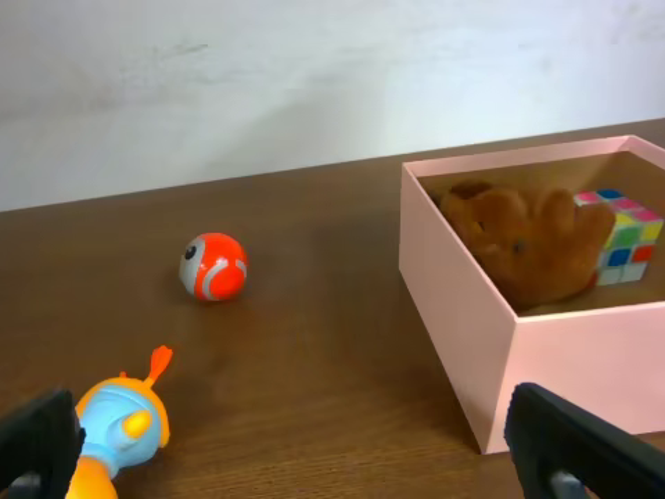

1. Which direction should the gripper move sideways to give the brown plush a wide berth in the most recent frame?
left
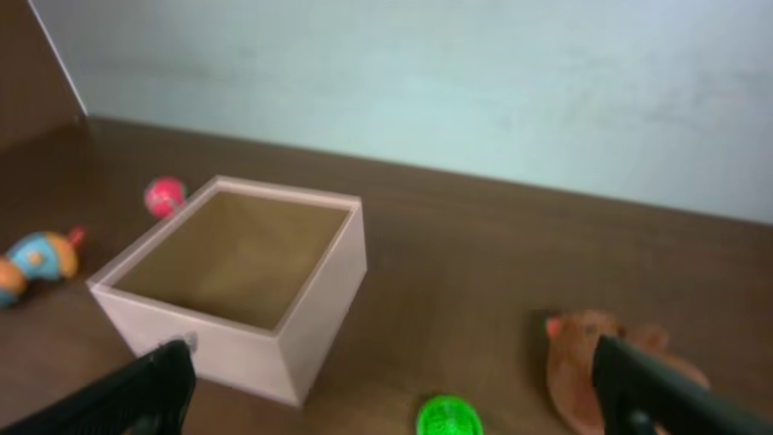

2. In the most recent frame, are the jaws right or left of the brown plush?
left
